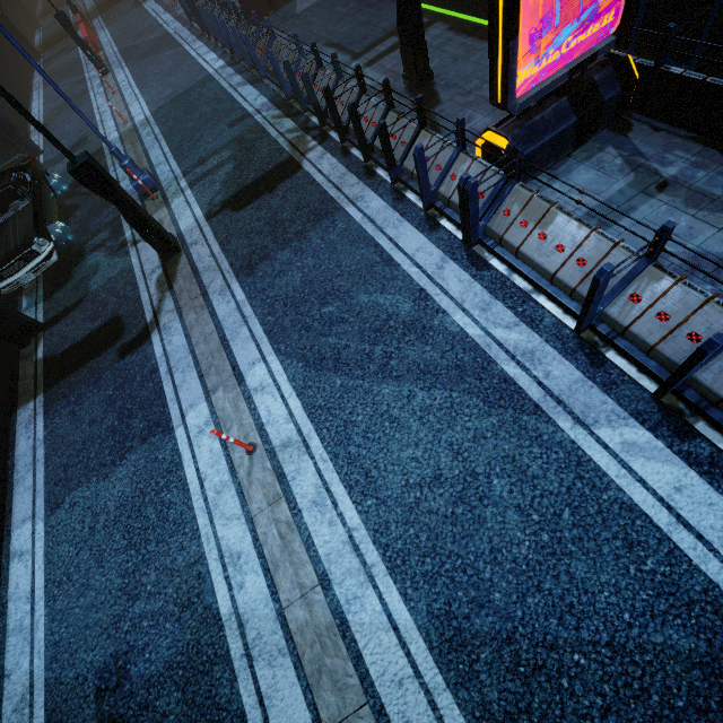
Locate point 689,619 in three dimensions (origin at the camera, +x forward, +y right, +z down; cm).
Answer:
(347, 315, 248)

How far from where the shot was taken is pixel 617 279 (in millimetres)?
4660

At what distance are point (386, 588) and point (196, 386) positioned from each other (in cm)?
478

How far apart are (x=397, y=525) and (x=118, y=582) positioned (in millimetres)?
4384

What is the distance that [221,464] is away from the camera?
587 cm

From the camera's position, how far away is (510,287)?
572 cm

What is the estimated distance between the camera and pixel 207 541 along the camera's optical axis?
5.32 metres

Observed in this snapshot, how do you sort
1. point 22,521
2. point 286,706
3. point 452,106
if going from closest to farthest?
point 286,706
point 22,521
point 452,106

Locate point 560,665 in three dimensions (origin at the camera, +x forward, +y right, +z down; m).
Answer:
(3.59, 1.98, 3.02)

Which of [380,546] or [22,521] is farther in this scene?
[22,521]

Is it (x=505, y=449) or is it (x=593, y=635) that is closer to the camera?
(x=593, y=635)

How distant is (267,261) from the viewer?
7.83m

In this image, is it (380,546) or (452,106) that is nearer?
(380,546)

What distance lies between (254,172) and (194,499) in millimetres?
8280

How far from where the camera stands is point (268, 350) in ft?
21.8

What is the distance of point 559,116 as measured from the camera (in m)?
5.93

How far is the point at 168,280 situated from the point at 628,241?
30.3ft

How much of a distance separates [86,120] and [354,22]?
9091 mm

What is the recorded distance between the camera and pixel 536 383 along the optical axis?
16.1 feet

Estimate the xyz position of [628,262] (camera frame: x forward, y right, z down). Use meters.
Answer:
(4.58, 3.38, -1.25)

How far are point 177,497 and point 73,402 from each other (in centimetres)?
386

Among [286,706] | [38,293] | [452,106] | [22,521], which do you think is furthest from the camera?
[38,293]

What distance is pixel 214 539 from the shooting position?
17.4 ft
